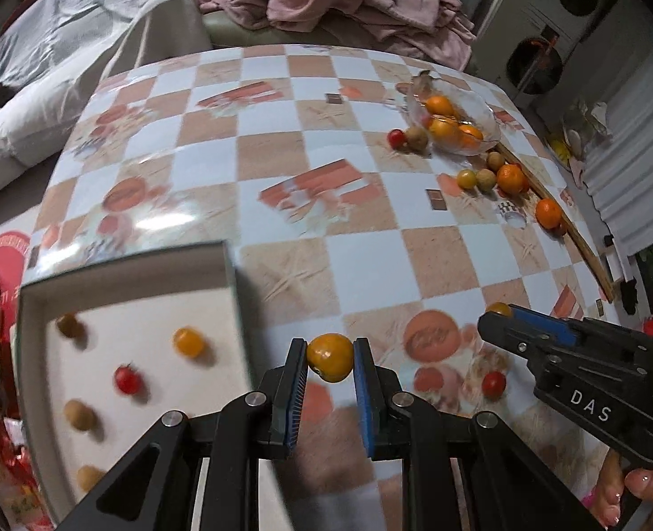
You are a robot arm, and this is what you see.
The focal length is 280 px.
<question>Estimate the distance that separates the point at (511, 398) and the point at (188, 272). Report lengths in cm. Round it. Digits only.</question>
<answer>29</answer>
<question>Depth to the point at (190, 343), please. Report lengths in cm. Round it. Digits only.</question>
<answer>15</answer>
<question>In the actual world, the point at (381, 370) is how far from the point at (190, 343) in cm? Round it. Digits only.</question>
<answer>12</answer>
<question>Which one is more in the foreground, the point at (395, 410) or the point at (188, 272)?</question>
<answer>point at (395, 410)</answer>
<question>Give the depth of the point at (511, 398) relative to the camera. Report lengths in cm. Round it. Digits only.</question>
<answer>18</answer>
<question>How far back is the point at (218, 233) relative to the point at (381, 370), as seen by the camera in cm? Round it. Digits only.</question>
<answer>11</answer>
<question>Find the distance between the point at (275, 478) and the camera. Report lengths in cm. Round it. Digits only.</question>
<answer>12</answer>
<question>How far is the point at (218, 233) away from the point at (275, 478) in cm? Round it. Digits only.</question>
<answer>18</answer>
